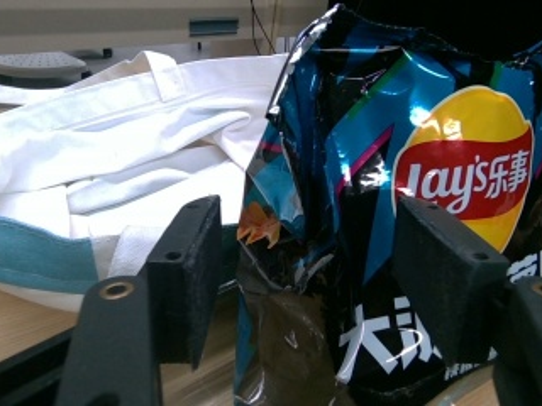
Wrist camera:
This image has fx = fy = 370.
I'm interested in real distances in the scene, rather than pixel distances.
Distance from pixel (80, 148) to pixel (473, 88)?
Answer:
0.304 m
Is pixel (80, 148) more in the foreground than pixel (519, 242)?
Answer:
No
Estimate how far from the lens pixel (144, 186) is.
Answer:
0.328 m
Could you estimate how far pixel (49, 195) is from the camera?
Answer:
0.291 m
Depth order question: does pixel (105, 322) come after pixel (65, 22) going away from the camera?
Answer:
No
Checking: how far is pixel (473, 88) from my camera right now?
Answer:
0.116 m
